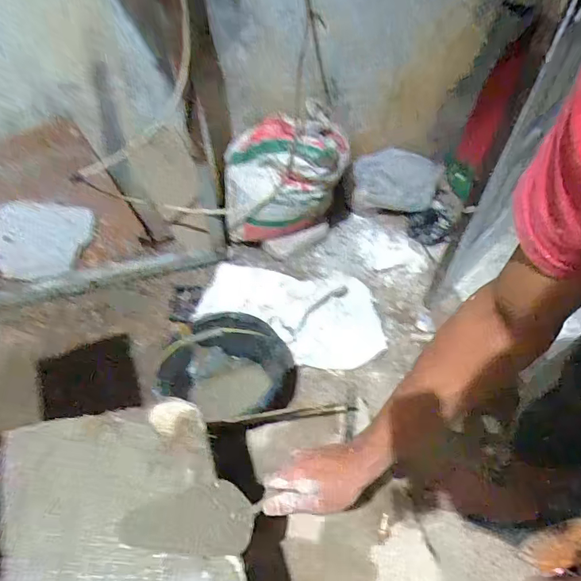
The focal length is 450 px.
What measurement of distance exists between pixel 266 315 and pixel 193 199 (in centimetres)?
38.4

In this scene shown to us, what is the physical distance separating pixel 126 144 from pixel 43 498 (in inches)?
37.05

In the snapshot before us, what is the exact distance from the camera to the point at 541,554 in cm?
93.3

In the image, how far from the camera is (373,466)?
1.719 ft

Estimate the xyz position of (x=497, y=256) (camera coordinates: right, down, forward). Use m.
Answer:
(0.666, -0.108, 1.402)

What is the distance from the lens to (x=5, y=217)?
4.186ft

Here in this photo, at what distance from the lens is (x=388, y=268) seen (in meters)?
1.406

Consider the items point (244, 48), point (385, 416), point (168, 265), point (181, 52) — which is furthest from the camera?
point (168, 265)

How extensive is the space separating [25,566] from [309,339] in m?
0.822

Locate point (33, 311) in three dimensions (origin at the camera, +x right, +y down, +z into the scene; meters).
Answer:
(-0.711, 0.060, 1.282)

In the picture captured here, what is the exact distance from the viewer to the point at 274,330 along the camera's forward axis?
3.919 ft

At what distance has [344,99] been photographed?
1.336 metres

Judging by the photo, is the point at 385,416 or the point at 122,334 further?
the point at 122,334

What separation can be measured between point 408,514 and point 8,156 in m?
1.248

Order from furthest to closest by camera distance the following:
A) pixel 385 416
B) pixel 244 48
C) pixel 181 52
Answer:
pixel 244 48, pixel 181 52, pixel 385 416

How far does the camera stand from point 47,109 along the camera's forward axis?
1136mm

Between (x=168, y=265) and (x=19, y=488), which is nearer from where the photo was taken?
(x=19, y=488)

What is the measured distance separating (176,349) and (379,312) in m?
0.584

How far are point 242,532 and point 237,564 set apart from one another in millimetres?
35

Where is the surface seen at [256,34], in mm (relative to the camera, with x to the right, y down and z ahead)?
(-84, -653, 1168)

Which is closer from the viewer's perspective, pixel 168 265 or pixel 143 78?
pixel 143 78

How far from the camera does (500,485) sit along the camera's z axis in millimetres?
993

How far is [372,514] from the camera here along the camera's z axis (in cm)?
75.7
